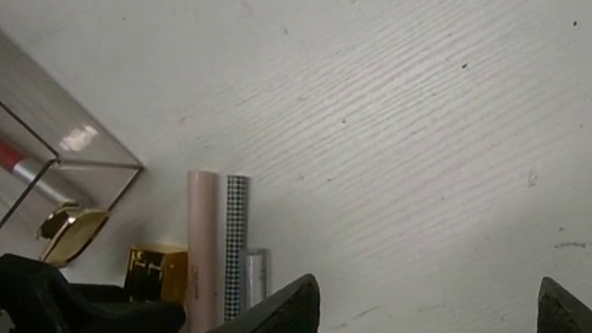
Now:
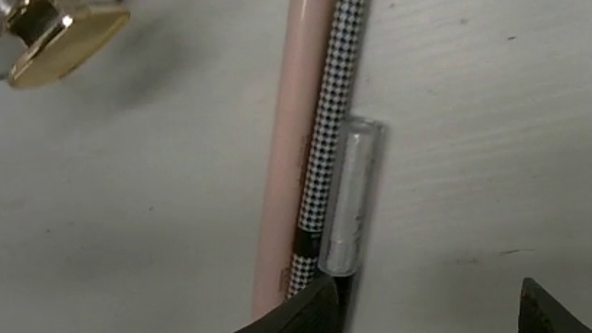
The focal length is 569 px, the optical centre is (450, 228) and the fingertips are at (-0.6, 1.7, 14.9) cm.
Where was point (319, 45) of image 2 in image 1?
[209, 211]
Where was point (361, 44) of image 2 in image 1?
[246, 204]
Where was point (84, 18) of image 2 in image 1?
[82, 216]
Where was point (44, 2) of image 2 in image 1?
[61, 213]
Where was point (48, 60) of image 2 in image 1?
[62, 246]
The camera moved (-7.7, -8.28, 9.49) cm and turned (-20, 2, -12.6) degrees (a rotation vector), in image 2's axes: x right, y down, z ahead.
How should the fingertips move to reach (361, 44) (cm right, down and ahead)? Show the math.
Same point in image 1: (246, 204)
Lens distortion: small
Corrected for the turn = (246, 204) rotated by (20, -2, 12.6) degrees = (237, -61)
Parallax in x = 237 − 361 = -124 px
Pixels from centre = 237 − 450 = -213 px
Depth = (focal length × move right − pixels from centre × move ahead) ÷ parallax = (569 × (-7.7) − (-213) × 9.49) ÷ (-124) = (-4381.3 − (-2021.37)) ÷ (-124) = -2359.93 ÷ (-124) = 19.0 cm
Right of the camera = (x − centre x) × depth ÷ focal length = (361 − 450) × 19.0 ÷ 569 = -3.0 cm
Down from the camera = (y − centre y) × depth ÷ focal length = (44 − 228) × 19.0 ÷ 569 = -6.1 cm
From the fingertips = (right, down, depth) − fingertips = (-3.0, -6.1, 19.0) − (-0.6, 1.7, 14.9) = (-2.4, -7.8, 4.1) cm
Between the fingers? no
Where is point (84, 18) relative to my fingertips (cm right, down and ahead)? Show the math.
Same point in image 1: (82, 216)
Lens distortion: small
Corrected for the turn = (82, 216) rotated by (20, -2, 12.6) degrees = (50, -91)
Parallax in y = -91 − 18 = -109 px
Pixels from centre = -91 − 228 = -319 px
Depth = (focal length × move down − pixels from centre × move ahead) ÷ parallax = (569 × (-8.28) − (-319) × 9.49) ÷ (-109) = (-4711.32 − (-3027.31)) ÷ (-109) = -1684.01 ÷ (-109) = 15.4 cm
Right of the camera ≈ -10.1 cm
Down from the camera ≈ -5.8 cm
From the fingertips = (right, down, depth) − fingertips = (-10.1, -5.8, 15.4) − (-0.6, 1.7, 14.9) = (-9.5, -7.5, 0.5) cm
Between the fingers? no
